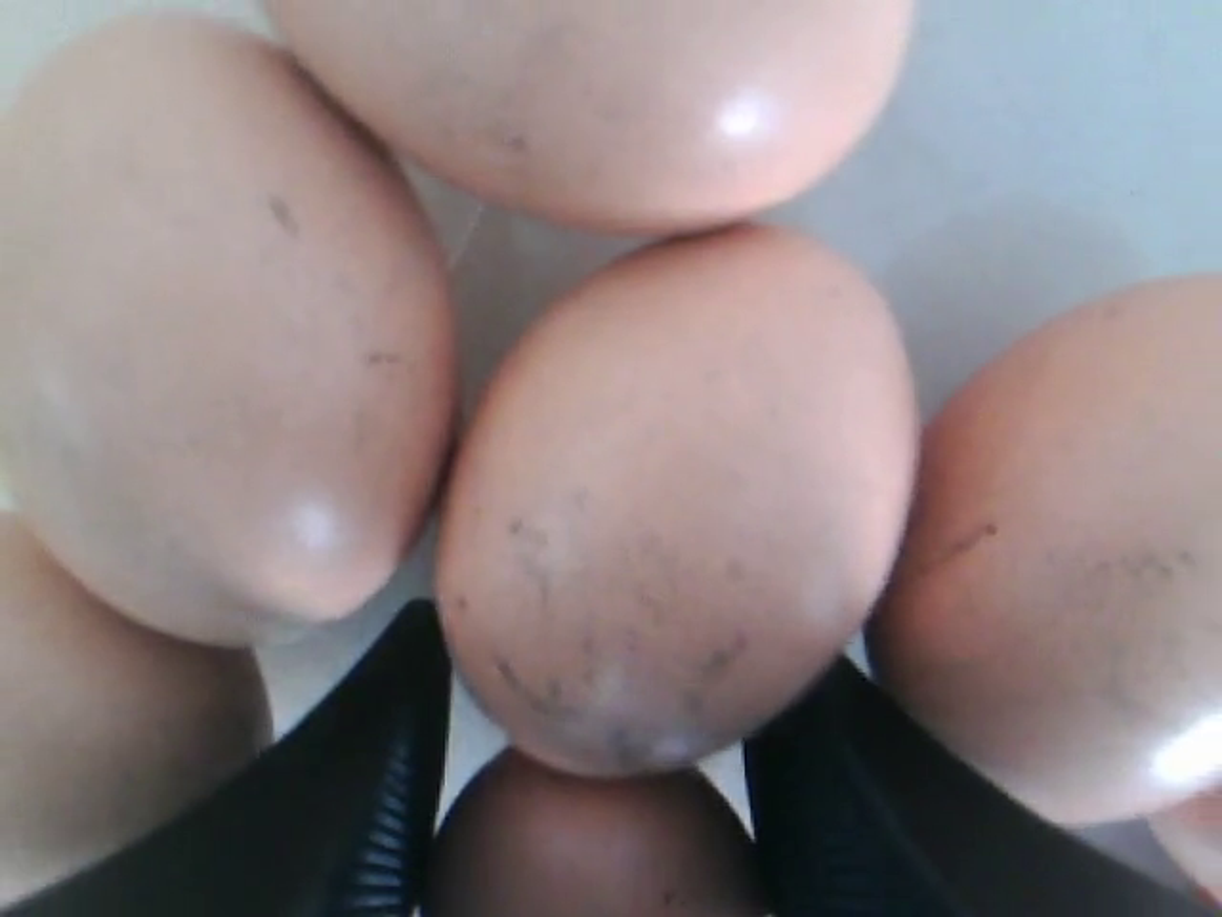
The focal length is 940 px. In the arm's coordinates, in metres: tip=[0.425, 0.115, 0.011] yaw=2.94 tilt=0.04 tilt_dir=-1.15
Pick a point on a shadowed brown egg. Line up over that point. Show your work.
Shadowed brown egg: at (592, 849)
Where the gripper would land: (603, 669)
Error right in the image ~ -0.001 m
Error up in the image ~ 0.003 m
Image right, in the arm's axes = (cos(yaw), sin(yaw)) = (cos(2.94), sin(2.94)) = (-0.980, 0.200)
Image up, in the arm's axes = (-sin(yaw), cos(yaw)) = (-0.200, -0.980)
Move = error right * image right + error up * image up = -0.001 * (-0.980, 0.200) + 0.003 * (-0.200, -0.980) = (0.000, -0.003) m
New position = tip + move = (0.425, 0.115) + (0.000, -0.003) = (0.425, 0.112) m
Distance to move = sqrt(0.000**2 + (-0.003)**2) = 0.003 m
Lined up to begin with (within 0.02 m)? 0.003 < 0.02, so yes
